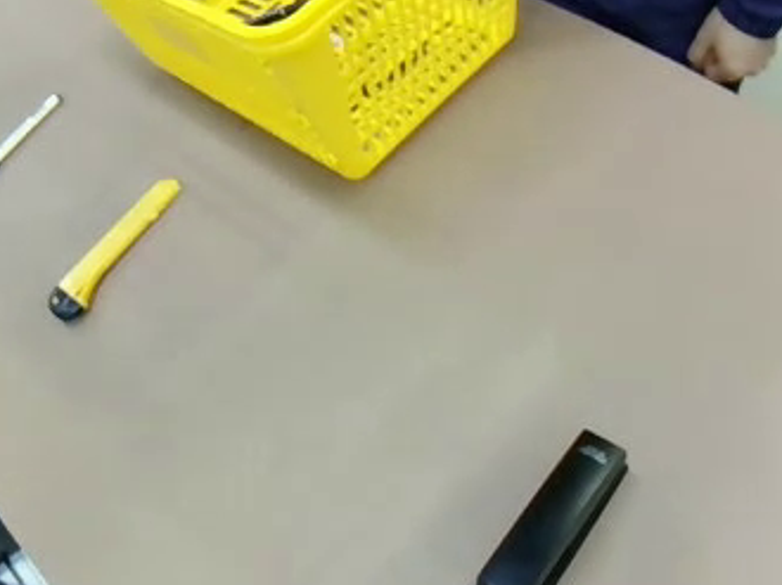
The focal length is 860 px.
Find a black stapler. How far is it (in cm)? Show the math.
Location: (548, 531)
Edges: (521, 513), (577, 549)
Size in the image = √((577 - 521)² + (549 - 513)²) = 67 px
Actual size ≈ 3.5 cm
Distance = focal length · actual size / size in the image = 860 · 3.5 / 67 = 44.9 cm
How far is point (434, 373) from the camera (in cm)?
55.7
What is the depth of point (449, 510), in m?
0.52
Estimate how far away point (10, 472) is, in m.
0.69
